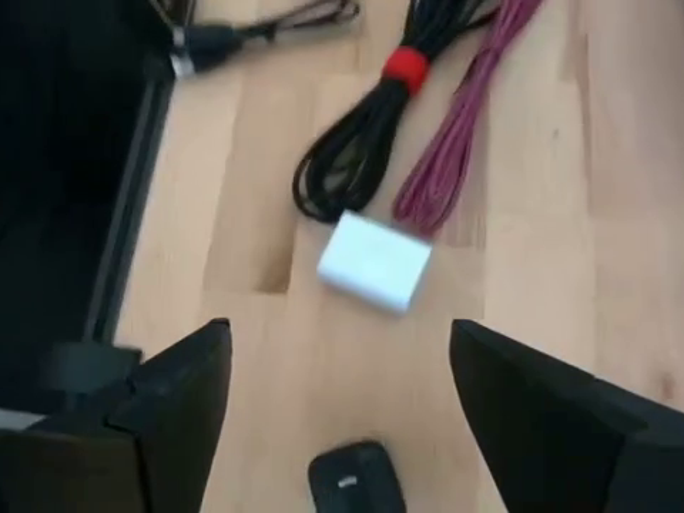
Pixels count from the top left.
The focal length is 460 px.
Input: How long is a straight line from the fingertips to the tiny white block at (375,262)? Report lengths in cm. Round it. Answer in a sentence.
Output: The tiny white block at (375,262) lies roughly 10 cm from the fingertips.
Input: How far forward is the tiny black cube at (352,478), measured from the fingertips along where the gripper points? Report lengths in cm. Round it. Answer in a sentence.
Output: Depth-wise, along the approach, the tiny black cube at (352,478) lies in front of the fingers by 4 cm.
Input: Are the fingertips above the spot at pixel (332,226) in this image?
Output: No.
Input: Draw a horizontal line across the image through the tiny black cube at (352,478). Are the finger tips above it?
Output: Yes.
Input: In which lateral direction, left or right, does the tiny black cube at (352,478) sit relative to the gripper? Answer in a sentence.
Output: With the gripper as reference, the tiny black cube at (352,478) sits to the right.
